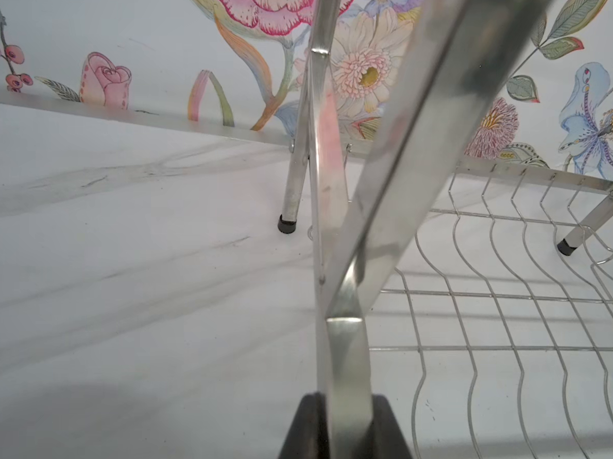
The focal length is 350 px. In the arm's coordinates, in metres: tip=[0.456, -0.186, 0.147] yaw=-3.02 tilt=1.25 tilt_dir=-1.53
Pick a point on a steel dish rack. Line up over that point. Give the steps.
Steel dish rack: pixel (457, 58)
Where the gripper would land: (340, 420)
Offset right in the picture ≈ -0.006 m, after correcting for the viewing angle (in raw pixels, the point is right of the landing spot)
Offset up in the picture ≈ 0.014 m
Picture right, in the arm's axes = (cos(yaw), sin(yaw)) = (cos(-3.02), sin(-3.02)) = (-0.993, -0.121)
Picture up, in the arm's axes = (-sin(yaw), cos(yaw)) = (0.121, -0.993)
Move = offset right × picture right + offset up × picture up = -0.006 × (-0.993, -0.121) + 0.014 × (0.121, -0.993) = (0.008, -0.013) m
New position = tip + move = (0.456, -0.186) + (0.008, -0.013) = (0.464, -0.199) m
Length of the move = √(0.008² + (-0.013)²) = 0.015 m
Lined up to begin with (within 0.02 m)? 0.015 < 0.02, so yes
